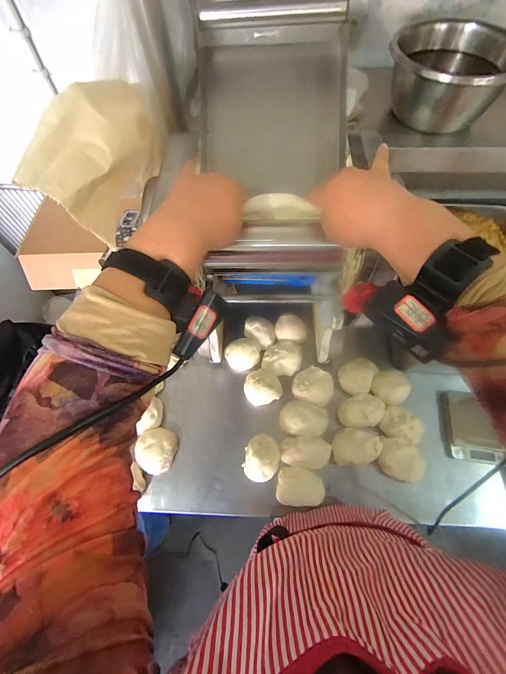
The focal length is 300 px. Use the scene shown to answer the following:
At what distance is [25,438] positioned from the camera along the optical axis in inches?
7.60

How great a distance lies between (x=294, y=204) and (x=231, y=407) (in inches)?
15.69

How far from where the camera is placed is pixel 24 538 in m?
0.163

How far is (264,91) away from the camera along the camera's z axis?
41.4cm

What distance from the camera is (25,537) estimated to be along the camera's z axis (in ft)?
0.538

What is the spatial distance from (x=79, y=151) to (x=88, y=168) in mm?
20

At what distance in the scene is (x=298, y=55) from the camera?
0.404 meters

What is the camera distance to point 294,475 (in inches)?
20.09

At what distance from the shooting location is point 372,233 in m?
0.269

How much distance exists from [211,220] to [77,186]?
5.47 inches

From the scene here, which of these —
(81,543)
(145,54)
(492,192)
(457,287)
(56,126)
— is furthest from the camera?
(492,192)

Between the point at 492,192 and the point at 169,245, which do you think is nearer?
the point at 169,245

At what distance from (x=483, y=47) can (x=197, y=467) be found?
0.830 m

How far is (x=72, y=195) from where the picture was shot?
0.940ft

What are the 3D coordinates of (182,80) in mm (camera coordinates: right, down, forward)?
(-118, -432, 507)

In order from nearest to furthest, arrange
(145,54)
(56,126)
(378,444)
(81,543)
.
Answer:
(81,543)
(56,126)
(145,54)
(378,444)

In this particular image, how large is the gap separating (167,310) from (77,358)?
0.074 metres

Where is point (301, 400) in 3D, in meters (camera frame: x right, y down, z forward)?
(0.093, 0.123, 0.581)

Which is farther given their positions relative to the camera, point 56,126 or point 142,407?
point 56,126

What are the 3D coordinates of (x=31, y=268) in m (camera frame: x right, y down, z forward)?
(-0.502, -0.155, 0.683)

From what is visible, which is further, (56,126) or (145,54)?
(145,54)

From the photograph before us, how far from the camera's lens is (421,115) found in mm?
487

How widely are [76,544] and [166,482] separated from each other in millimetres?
394
